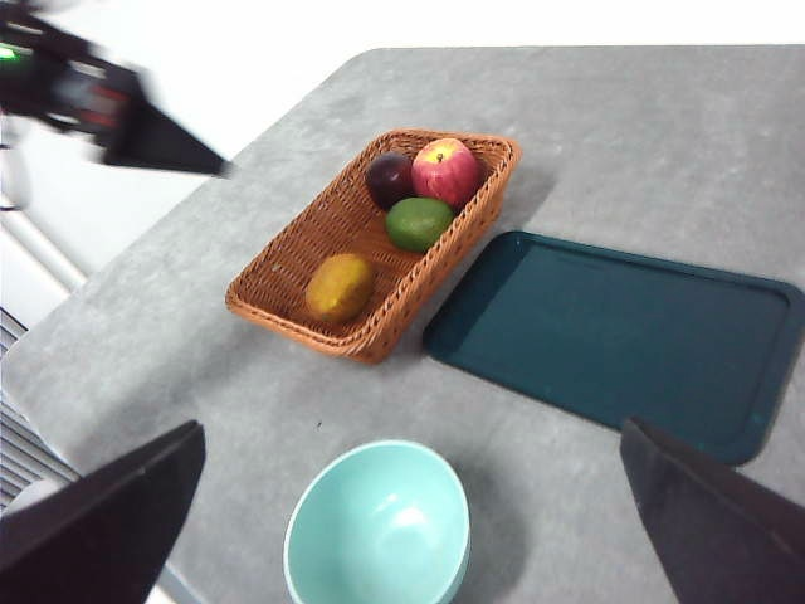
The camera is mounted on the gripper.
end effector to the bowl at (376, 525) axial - 22 cm
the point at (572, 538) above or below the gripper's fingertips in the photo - below
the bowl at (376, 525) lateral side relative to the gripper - left
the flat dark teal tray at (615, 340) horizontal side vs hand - right
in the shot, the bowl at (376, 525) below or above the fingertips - below
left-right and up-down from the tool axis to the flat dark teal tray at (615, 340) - 16 cm right and 12 cm down
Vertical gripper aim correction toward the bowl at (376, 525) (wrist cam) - down
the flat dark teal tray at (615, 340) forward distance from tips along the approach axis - 30 cm
